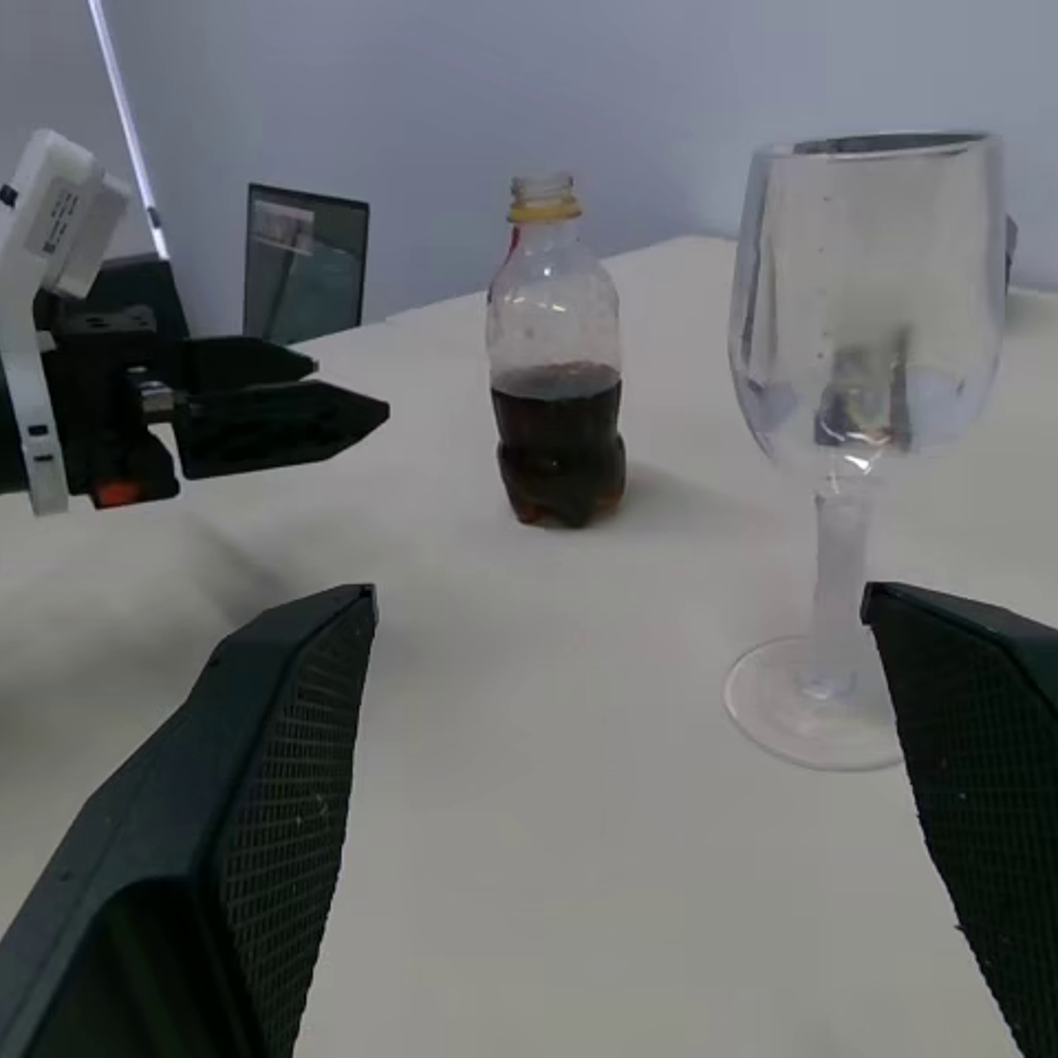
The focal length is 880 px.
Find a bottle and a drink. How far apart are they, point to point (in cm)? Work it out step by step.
Bottle: at (552, 309), depth: about 35.7 cm
Drink: at (560, 457), depth: about 38.0 cm
Offset across the image: about 5.8 cm
Depth offset = 38.0 - 35.7 = 2.3 cm
Straight-line distance = sqrt(offset across the image^2 + depth offset^2) = sqrt(5.8^2 + 2.3^2) = 6.2 cm
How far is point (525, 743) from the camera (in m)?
0.285
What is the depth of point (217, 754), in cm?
6.5
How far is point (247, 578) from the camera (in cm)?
39.1
